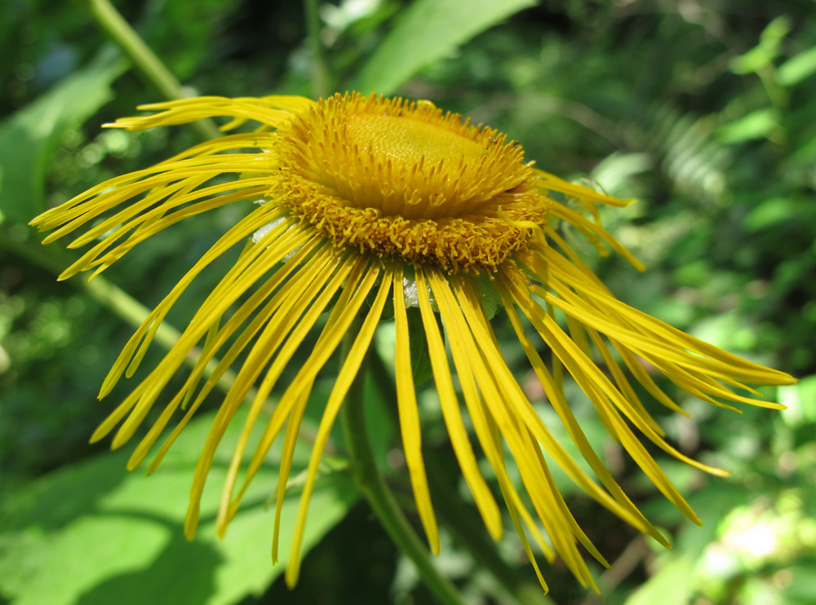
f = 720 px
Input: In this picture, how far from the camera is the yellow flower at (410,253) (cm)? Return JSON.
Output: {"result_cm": 8.2}
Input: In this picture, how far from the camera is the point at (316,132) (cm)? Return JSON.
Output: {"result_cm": 8.9}
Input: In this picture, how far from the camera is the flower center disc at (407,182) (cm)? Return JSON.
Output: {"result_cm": 8.4}
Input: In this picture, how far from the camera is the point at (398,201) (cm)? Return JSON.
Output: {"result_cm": 8.4}
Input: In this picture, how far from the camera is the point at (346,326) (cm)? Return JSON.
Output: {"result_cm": 7.7}
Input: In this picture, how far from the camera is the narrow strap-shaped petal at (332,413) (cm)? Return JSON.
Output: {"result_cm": 6.7}
